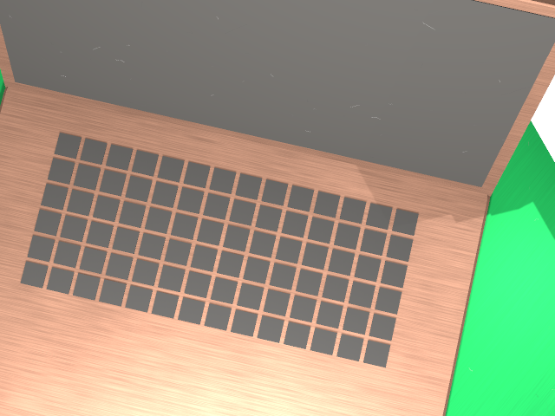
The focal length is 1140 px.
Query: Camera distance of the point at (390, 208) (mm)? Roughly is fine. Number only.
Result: 811
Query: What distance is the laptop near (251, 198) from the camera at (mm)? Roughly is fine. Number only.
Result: 814
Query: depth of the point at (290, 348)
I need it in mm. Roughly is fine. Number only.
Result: 799
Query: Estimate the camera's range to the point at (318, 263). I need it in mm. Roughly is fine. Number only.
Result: 806
